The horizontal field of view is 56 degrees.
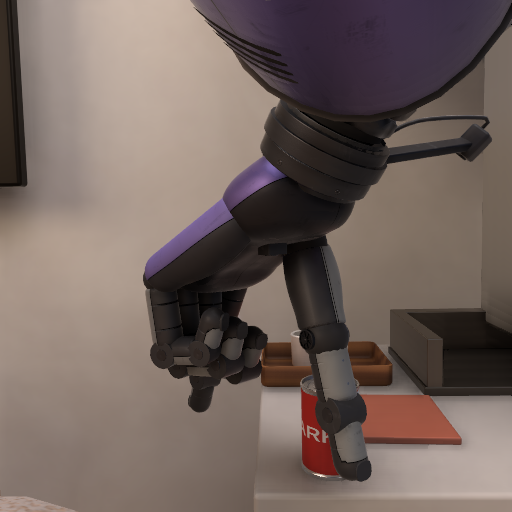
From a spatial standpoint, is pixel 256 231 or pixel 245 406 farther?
pixel 245 406

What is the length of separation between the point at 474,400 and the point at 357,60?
21.93 inches

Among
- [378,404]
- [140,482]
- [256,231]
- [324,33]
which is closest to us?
[324,33]

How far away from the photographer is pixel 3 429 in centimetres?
114.9

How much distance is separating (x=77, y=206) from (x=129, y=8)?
1.476 feet

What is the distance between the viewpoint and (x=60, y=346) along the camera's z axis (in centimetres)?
112.8

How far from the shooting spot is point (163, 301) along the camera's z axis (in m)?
0.40

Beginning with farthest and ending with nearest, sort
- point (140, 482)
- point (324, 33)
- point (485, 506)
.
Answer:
point (140, 482), point (485, 506), point (324, 33)

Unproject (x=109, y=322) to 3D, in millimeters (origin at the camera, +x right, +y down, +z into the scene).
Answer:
(-338, 153, 1119)

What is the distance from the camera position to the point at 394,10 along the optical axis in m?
0.14

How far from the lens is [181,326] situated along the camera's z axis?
1.366 feet

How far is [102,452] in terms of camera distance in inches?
45.06

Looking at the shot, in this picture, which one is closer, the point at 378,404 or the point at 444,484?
the point at 444,484

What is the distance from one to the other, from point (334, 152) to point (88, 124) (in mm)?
915

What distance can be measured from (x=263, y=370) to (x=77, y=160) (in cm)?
70.2

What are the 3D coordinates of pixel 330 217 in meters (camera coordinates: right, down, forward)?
(0.053, -0.027, 0.346)

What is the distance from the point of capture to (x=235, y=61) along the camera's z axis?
106.2cm

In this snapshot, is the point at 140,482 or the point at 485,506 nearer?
the point at 485,506

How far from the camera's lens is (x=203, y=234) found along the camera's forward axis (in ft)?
1.16

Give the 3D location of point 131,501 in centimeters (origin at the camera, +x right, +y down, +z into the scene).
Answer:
(-29.6, 58.3, 115.2)

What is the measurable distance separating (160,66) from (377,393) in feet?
2.71

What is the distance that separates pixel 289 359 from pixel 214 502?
0.57 metres

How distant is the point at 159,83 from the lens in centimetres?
107.2
